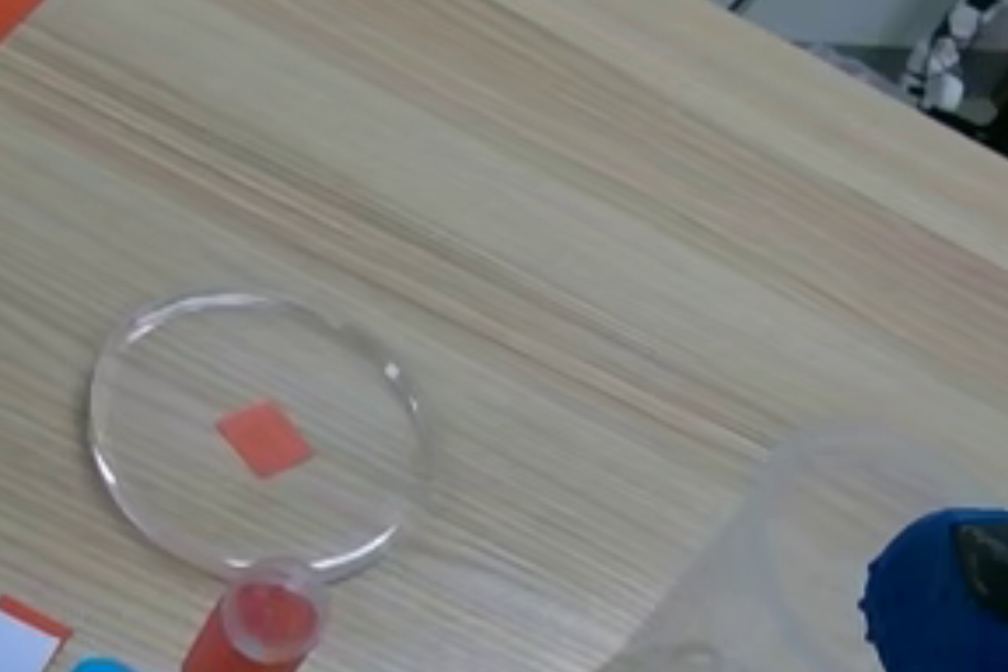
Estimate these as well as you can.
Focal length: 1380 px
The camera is 283 millimetres above the tabletop.
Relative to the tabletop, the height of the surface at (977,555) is 215 millimetres.
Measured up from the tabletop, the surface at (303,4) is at 0 millimetres.
